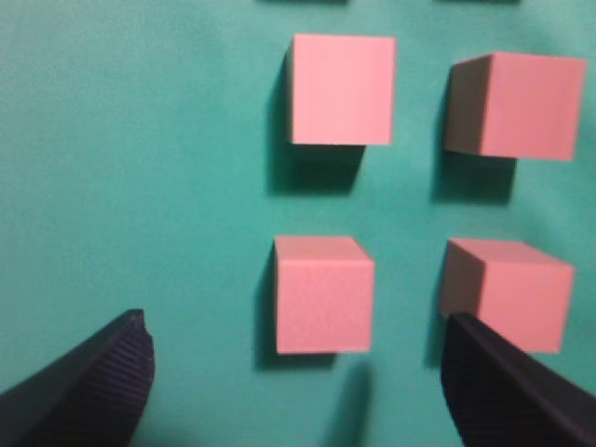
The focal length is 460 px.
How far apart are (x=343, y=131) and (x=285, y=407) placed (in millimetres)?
111

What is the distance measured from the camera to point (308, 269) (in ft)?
0.463

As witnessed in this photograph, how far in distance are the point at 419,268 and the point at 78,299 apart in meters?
0.124

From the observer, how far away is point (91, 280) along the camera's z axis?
0.532 feet

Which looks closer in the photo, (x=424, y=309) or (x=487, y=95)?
(x=487, y=95)

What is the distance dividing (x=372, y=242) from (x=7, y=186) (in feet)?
0.414

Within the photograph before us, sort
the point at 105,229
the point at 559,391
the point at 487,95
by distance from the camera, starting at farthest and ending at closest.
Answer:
the point at 105,229
the point at 487,95
the point at 559,391

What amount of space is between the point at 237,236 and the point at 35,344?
0.269 feet

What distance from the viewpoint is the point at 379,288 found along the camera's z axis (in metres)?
0.172

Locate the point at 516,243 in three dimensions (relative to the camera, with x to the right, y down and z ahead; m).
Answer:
(0.079, 0.014, 0.169)

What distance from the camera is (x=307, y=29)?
15.2 centimetres

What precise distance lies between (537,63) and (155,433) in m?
0.184

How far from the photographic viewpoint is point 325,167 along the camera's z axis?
6.36 inches

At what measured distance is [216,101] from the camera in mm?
155

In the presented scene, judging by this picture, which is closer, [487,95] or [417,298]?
[487,95]

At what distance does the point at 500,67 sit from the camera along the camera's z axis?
13.3 cm

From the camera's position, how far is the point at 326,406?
0.180m

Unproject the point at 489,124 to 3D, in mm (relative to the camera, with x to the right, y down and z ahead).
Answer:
(56, -24, 136)

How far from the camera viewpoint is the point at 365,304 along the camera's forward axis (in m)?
0.144

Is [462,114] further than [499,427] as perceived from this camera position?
Yes

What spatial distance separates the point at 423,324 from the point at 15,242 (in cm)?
14.9

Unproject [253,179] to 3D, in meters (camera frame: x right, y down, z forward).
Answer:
(-0.016, -0.010, 0.160)

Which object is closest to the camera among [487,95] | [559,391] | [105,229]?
[559,391]
